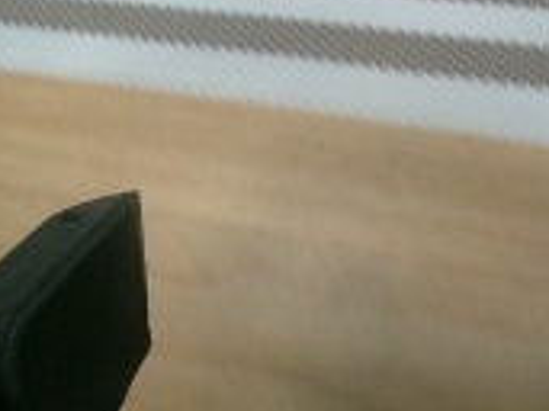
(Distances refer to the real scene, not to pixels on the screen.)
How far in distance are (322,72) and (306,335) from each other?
0.063 meters

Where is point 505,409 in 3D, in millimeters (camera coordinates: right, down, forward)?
(41, 36, 119)

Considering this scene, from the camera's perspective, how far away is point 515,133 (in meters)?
0.143

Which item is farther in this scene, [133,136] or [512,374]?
[133,136]

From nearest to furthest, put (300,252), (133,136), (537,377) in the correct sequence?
(537,377) → (300,252) → (133,136)

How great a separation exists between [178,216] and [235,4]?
6.0 centimetres

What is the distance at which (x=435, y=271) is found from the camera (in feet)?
0.437

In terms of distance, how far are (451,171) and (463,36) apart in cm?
3.6

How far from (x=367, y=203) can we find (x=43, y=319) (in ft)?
0.272

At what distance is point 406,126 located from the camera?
0.491 feet

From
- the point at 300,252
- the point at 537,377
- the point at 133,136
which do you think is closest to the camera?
the point at 537,377

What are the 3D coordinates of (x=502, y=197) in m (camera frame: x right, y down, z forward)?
(0.046, -0.002, 0.137)

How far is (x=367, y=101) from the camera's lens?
0.155 meters

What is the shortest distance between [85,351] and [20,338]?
0.048 ft

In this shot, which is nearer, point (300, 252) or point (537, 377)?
point (537, 377)

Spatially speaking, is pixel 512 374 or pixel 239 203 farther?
pixel 239 203

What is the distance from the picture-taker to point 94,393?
85 mm

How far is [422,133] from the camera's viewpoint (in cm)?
14.8

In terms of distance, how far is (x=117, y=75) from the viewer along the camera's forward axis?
0.175 m

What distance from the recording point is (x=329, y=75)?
161mm

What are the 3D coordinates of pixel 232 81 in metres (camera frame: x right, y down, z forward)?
(-0.009, -0.029, 0.166)

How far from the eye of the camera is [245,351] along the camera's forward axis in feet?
0.441

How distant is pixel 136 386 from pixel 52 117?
0.072m
